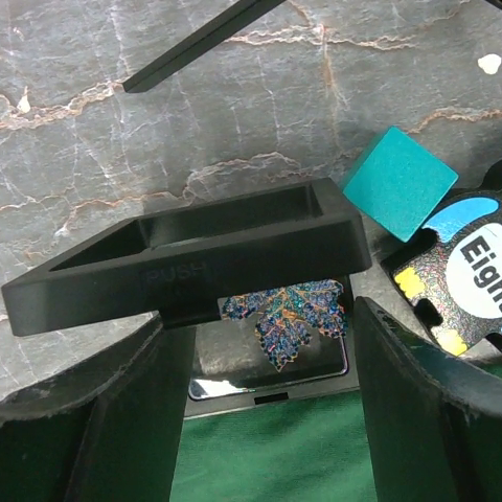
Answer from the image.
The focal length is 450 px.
To approach the brooch at pixel (290, 319) from the side facing the teal cube at pixel (400, 183), do I come in from the right or left, in the camera view? right
Is the teal cube at pixel (400, 183) the wrong answer to 'which is more to the left in this image, the teal cube at pixel (400, 183) or the brooch at pixel (290, 319)?' yes
